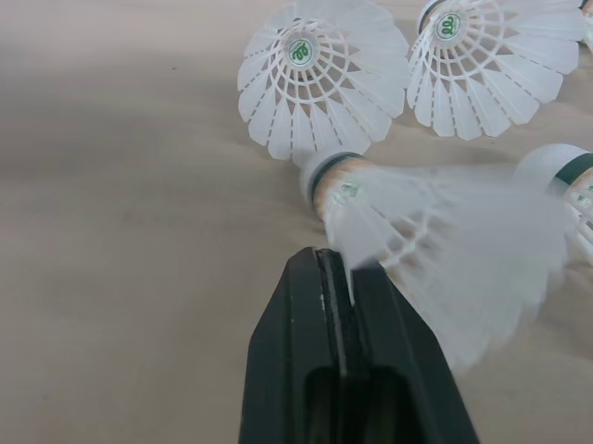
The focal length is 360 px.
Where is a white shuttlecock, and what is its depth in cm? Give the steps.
Position in the image: (324, 78)
Edge pixels: (238, 82), (408, 82)
Size in the image = 408 - 238 = 170 px
Real size: about 7.1 cm
Depth = focal length * real size / size in the image = 360 * 7.1 / 170 = 15.0 cm
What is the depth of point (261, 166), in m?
0.152
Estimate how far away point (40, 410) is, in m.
0.096
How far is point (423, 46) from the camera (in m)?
0.174
